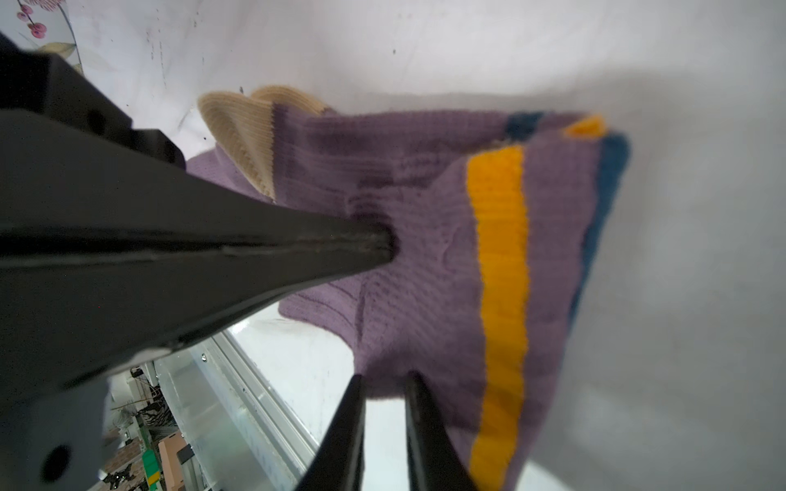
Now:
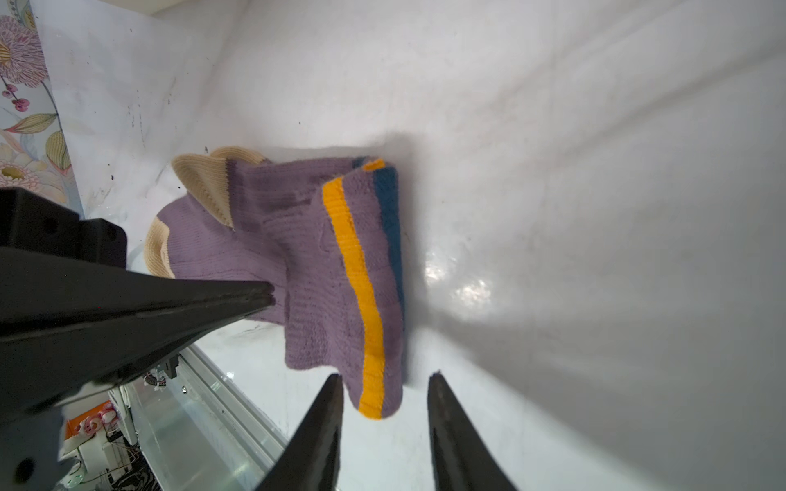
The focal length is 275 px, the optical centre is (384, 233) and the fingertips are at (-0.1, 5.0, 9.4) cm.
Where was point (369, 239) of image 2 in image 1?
[552, 271]
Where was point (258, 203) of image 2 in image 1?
[317, 171]
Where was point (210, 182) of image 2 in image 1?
[249, 134]
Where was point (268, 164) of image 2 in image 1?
[337, 114]
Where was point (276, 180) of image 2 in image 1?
[352, 140]
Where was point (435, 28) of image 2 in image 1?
out of view
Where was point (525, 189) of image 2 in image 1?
out of view
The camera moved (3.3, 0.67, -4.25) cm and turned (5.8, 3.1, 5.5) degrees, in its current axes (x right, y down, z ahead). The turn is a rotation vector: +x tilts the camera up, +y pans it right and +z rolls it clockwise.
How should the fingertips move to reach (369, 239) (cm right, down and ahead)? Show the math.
Match in image 1: (552, 271)
Lens distortion: small
With the camera's turn undone = (552, 271) rotated by (-5.8, -3.1, -5.5) degrees = (539, 283)
Disparity in x = 539 − 369 = 170 px
Pixels from centre = 539 − 384 = 155 px
Depth = (focal length × move right − pixels from centre × move ahead) ÷ disparity = (275 × 3.3 − 155 × (-4.25)) ÷ 170 = (907.5 − (-658.75)) ÷ 170 = 1566.25 ÷ 170 = 9.2 cm
Right of the camera = (x − centre x) × depth ÷ focal length = (369 − 384) × 9.2 ÷ 275 = -0.5 cm
Down from the camera = (y − centre y) × depth ÷ focal length = (239 − 233) × 9.2 ÷ 275 = 0.2 cm
Offset = (right, down, depth) − fingertips = (-0.5, 0.2, 9.2) − (-0.1, 5.0, 9.4) = (-0.4, -4.8, -0.2) cm
If I closed now, would that point be between the fingertips? no
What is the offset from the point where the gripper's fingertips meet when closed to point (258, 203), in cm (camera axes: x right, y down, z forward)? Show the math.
Match in image 1: (317, 171)
Lens distortion: small
With the camera's turn undone = (317, 171) rotated by (-5.8, -3.1, -5.5) degrees = (298, 206)
Disparity in x = 298 − 258 = 40 px
Pixels from centre = 298 − 384 = -86 px
Depth = (focal length × move right − pixels from centre × move ahead) ÷ disparity = (275 × 3.3 − (-86) × (-4.25)) ÷ 40 = (907.5 − 365.5) ÷ 40 = 542 ÷ 40 = 13.6 cm
Right of the camera = (x − centre x) × depth ÷ focal length = (258 − 384) × 13.6 ÷ 275 = -6.2 cm
Down from the camera = (y − centre y) × depth ÷ focal length = (203 − 233) × 13.6 ÷ 275 = -1.5 cm
Offset = (right, down, depth) − fingertips = (-6.2, -1.5, 13.6) − (-0.1, 5.0, 9.4) = (-6.1, -6.5, 4.2) cm
If I closed now, would that point be between the fingertips? no
